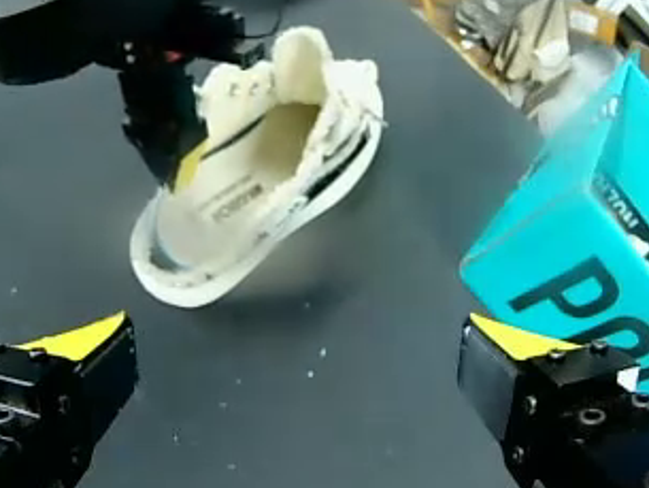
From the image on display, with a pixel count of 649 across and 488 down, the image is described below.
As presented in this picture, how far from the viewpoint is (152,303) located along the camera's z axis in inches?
11.62

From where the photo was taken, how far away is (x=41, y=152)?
30.4 centimetres

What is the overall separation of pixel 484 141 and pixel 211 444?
16.18 inches

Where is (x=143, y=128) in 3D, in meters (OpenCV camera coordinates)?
(-0.101, -0.062, 0.230)

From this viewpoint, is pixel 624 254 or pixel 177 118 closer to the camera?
pixel 177 118

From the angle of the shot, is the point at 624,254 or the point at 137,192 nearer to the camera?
the point at 624,254

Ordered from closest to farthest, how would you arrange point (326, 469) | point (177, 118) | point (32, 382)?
1. point (32, 382)
2. point (177, 118)
3. point (326, 469)

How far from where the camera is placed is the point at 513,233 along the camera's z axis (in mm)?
325

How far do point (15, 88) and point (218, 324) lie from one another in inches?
10.79

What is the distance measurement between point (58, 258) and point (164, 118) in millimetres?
146

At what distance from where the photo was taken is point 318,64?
0.292 meters

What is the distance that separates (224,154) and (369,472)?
251 mm

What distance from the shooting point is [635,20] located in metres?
1.559

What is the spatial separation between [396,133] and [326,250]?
15.7cm

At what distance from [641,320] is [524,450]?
273 mm

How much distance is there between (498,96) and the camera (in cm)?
52.8

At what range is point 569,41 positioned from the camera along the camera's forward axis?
5.440 ft

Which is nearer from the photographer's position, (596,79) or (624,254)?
(624,254)

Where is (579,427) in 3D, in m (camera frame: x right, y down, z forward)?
(0.044, 0.034, 0.065)

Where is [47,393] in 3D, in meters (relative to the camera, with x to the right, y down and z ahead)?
(-0.050, 0.030, 0.069)

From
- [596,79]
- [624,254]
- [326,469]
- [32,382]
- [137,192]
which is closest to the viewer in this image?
[32,382]

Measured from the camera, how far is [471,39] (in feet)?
5.468

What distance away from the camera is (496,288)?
367 millimetres
